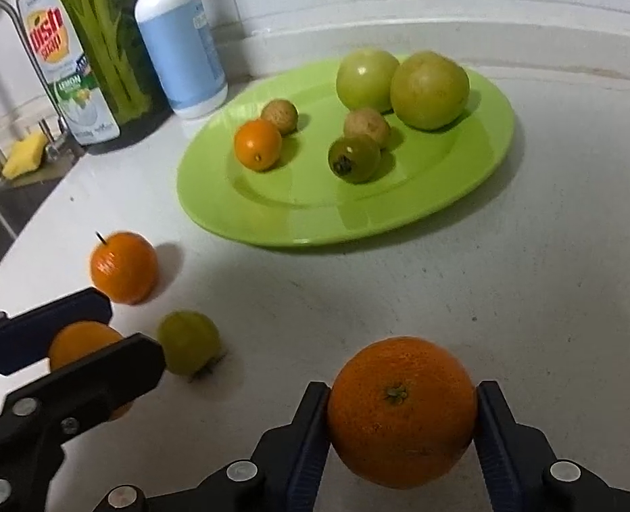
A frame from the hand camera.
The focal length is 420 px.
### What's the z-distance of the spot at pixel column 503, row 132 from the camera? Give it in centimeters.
about 21.6 cm

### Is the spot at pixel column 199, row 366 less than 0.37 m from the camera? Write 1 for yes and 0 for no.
1

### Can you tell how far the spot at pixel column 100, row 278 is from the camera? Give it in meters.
about 0.209 m

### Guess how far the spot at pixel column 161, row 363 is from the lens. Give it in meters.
about 0.123 m

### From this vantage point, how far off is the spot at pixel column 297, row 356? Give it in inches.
about 7.0 in

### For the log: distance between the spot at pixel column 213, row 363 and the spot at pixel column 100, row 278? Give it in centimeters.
about 8.4 cm

